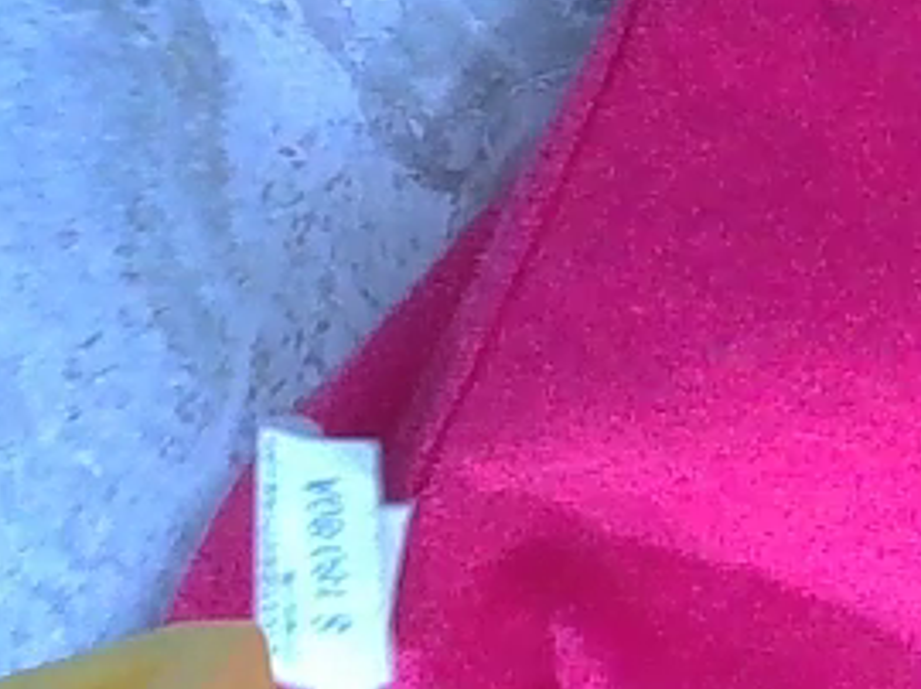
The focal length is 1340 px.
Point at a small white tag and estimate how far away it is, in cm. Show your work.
Position in the image: (329, 567)
Opposite edges: (257, 579), (397, 579)
Size in pixels = 397 − 257 = 140 px
Physical size ≈ 1.3 cm
Depth = focal length × physical size / size in pixels = 1340 × 1.3 / 140 = 12.4 cm
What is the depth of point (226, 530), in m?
0.138
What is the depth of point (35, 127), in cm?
12.8
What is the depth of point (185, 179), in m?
0.134
